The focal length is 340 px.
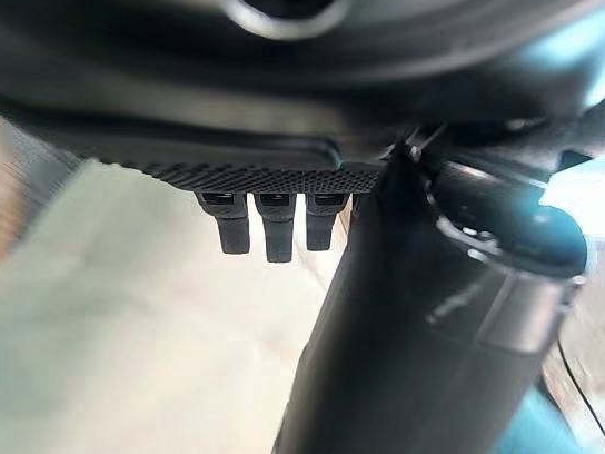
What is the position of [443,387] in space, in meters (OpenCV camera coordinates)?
(0.028, 0.032, 0.066)

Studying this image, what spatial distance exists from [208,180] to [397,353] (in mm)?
61

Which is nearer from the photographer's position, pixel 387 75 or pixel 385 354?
pixel 387 75

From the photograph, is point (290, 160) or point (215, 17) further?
point (290, 160)

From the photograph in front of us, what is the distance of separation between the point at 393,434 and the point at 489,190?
0.055m

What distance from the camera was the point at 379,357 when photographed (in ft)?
0.231

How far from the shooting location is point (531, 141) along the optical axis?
0.060 metres

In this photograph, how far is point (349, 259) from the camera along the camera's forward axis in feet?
0.255

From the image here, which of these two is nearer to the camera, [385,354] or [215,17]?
[215,17]

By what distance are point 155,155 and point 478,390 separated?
0.078 m

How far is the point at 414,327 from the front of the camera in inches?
2.55

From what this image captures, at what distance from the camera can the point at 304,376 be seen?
95 millimetres

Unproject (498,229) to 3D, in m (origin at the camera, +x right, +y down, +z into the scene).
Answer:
(0.036, 0.001, 0.061)

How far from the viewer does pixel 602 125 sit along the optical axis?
0.198 feet

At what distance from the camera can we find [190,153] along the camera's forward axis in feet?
0.215

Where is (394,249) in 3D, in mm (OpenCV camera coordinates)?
(18, 4, 65)

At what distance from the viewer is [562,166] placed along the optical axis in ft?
0.199

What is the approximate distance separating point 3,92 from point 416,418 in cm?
9.5

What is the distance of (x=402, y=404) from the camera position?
0.230ft

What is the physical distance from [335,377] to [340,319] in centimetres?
1.4

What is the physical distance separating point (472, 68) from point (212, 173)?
2.22 inches
